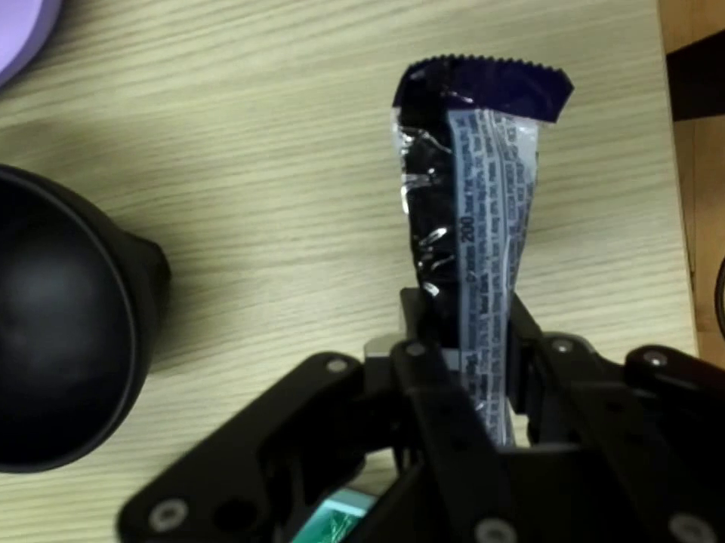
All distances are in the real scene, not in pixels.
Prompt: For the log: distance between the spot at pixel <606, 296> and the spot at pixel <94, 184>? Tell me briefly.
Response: 23 centimeters or so.

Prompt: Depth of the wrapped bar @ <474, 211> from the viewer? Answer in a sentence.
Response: It's 14 centimeters away.

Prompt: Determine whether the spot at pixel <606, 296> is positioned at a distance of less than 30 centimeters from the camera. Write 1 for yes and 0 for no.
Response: 1

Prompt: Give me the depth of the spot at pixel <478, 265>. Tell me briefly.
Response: Estimated at 14 centimeters.

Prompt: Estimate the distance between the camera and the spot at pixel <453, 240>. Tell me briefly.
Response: Somewhere near 14 centimeters.

